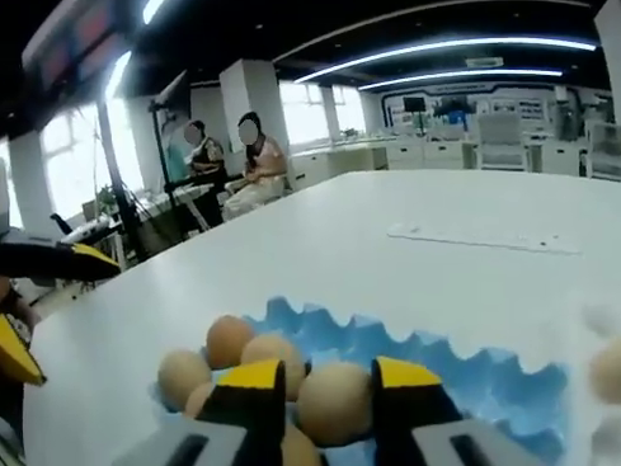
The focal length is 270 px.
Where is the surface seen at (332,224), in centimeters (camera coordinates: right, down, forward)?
(4.1, -1.7, 50.5)

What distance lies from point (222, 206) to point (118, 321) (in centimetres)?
215.8

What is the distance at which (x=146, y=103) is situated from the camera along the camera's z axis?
3662mm

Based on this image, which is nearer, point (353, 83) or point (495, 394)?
point (495, 394)

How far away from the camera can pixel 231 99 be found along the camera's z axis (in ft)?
12.96

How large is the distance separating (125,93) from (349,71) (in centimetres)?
475.2

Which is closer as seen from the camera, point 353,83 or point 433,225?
point 433,225

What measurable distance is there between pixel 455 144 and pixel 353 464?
2.49 m

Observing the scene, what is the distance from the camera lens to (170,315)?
29.1 cm

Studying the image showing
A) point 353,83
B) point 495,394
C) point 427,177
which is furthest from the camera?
point 353,83

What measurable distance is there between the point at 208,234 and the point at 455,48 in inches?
235.42

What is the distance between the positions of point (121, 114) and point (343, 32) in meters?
3.86

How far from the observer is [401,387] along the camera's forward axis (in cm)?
7.6

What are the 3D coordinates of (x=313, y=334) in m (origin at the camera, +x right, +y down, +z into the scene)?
(0.001, 0.078, 0.195)

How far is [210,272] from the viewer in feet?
1.31

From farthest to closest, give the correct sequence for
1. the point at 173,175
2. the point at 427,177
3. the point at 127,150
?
the point at 127,150 → the point at 173,175 → the point at 427,177

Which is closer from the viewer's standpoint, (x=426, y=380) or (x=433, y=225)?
(x=426, y=380)

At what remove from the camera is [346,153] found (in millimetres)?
3223

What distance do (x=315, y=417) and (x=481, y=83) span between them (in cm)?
776.0

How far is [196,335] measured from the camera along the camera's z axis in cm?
24.7

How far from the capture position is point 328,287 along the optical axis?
0.29m

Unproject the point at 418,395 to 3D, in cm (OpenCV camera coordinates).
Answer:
(3.4, 5.3, 6.9)

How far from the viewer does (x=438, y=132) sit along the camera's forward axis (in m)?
2.30
